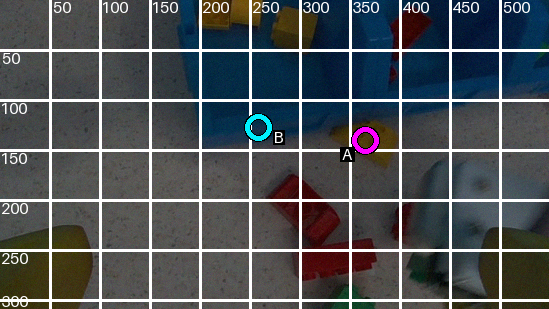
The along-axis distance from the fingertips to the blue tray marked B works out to 22.0cm.
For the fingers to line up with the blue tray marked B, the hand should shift 2.1cm left.
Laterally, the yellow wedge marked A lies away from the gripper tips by 7.8cm right.
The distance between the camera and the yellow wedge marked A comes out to 37.5cm.
